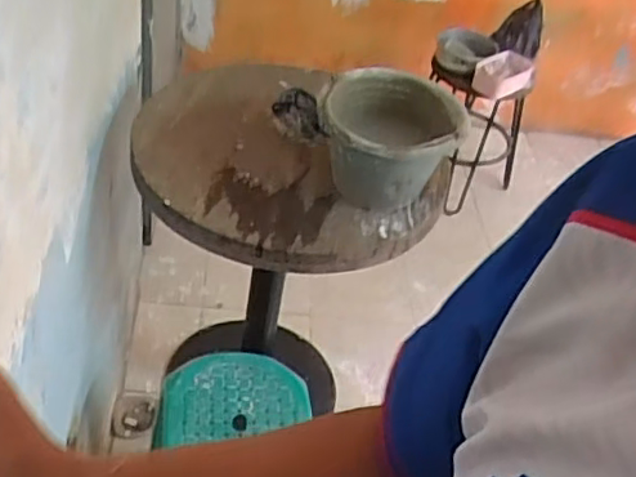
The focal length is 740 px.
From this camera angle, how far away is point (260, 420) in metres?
1.256

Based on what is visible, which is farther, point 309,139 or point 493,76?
point 493,76

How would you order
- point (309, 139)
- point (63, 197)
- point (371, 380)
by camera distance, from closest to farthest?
point (63, 197) → point (309, 139) → point (371, 380)

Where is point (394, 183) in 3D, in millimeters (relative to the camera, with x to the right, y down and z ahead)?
(131, -94, 1285)

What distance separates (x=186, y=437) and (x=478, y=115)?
170.7cm

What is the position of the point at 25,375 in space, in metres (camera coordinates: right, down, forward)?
(-0.418, 0.196, 1.036)

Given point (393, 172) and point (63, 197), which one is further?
point (393, 172)

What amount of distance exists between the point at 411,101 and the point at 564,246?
3.719 feet

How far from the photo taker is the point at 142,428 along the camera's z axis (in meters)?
1.802

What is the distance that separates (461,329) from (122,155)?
4.478ft

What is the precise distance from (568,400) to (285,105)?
1.278m

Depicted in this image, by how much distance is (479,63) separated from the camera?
7.764 feet

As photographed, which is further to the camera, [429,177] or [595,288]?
[429,177]

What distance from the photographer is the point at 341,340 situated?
7.237ft

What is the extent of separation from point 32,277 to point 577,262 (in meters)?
0.838

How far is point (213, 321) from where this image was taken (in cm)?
211.1

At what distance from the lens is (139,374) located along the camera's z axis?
1.972 metres

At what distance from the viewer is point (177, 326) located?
2.083 metres

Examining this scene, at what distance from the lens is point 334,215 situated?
125.3 cm

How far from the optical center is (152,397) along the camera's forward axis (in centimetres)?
186.9

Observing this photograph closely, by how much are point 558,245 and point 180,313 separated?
1926mm

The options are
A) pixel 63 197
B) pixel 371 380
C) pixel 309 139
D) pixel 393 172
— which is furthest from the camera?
pixel 371 380

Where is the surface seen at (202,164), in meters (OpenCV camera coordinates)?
(-0.257, -0.165, 1.633)
